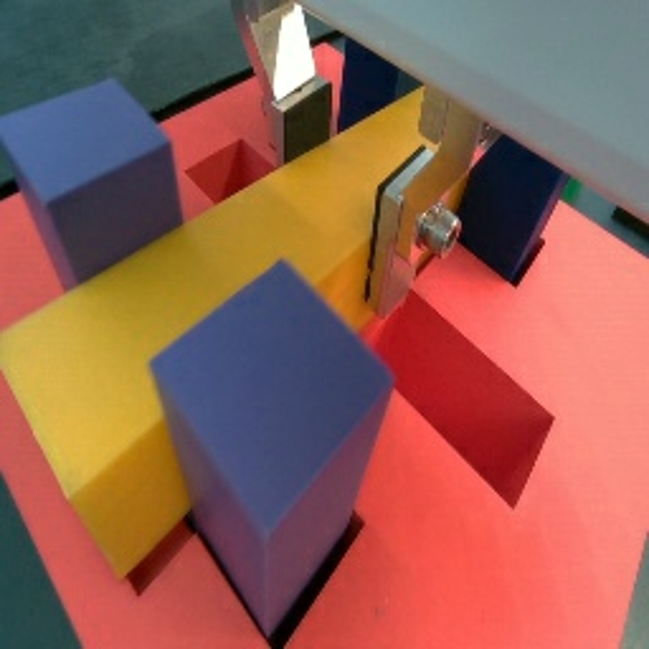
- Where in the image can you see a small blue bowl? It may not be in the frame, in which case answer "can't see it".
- can't see it
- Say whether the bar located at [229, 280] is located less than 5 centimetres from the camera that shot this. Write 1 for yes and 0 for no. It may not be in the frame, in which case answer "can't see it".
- 0
